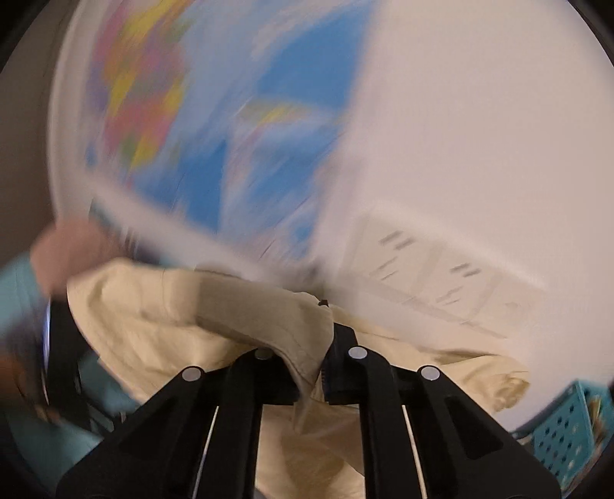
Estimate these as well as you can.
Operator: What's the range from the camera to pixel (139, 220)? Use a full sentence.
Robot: Pixel (139, 220) lies at roughly 437 mm from the camera.
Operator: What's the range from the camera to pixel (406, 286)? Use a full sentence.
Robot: Pixel (406, 286) lies at roughly 228 mm from the camera.
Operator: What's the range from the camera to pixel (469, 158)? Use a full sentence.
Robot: Pixel (469, 158) lies at roughly 167 mm from the camera.
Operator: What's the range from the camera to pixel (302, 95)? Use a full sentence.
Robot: Pixel (302, 95) lies at roughly 206 mm from the camera.
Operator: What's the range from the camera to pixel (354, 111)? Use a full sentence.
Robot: Pixel (354, 111) lies at roughly 194 mm from the camera.
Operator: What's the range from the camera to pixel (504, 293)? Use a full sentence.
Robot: Pixel (504, 293) lies at roughly 182 mm from the camera.
